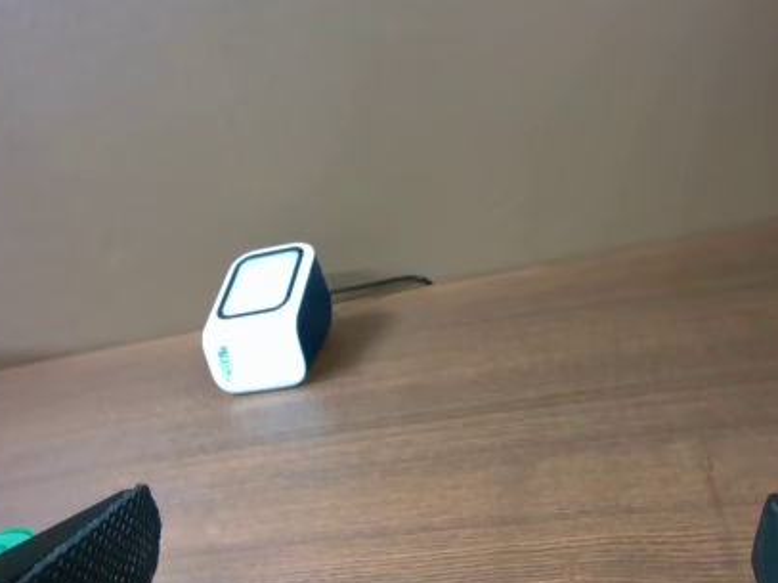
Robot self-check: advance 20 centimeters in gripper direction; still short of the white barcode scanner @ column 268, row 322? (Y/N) Y
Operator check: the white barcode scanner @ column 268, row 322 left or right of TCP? left
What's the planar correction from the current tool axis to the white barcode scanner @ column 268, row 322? 15.8 centimeters left, 16.2 centimeters down
